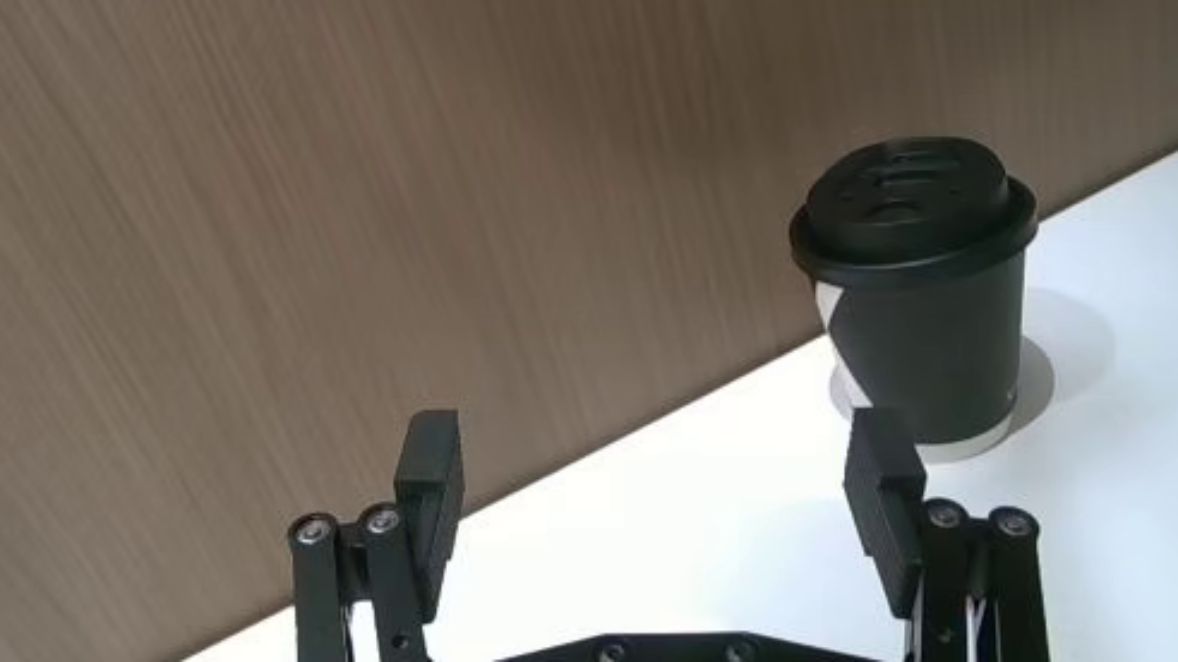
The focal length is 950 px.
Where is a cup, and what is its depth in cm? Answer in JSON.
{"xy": [924, 291], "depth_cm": 32.3}
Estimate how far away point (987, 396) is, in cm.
35.5
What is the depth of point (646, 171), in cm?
40.9
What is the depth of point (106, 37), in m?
0.309
